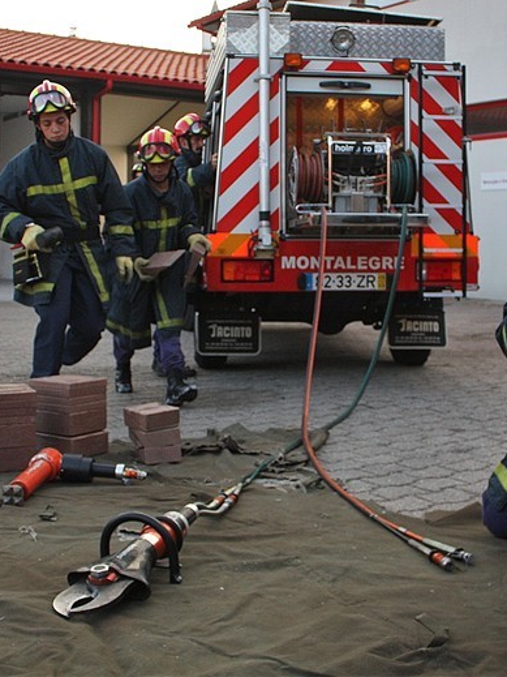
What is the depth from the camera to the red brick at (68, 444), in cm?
509.8
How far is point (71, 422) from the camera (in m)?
5.094
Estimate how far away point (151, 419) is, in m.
5.086
